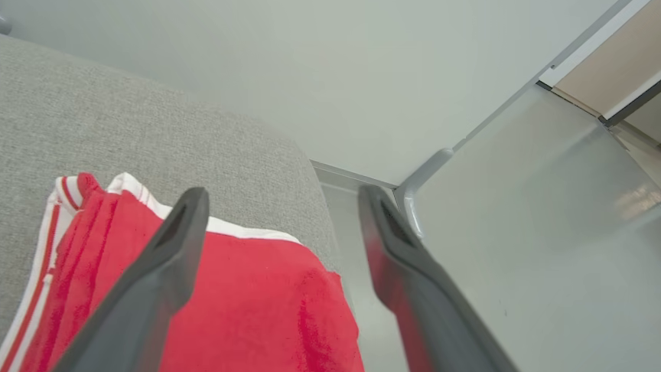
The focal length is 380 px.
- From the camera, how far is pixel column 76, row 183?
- 19.9 cm
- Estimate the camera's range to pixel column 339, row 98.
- 78.0 cm
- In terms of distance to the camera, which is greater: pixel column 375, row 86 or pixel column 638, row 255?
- pixel column 638, row 255
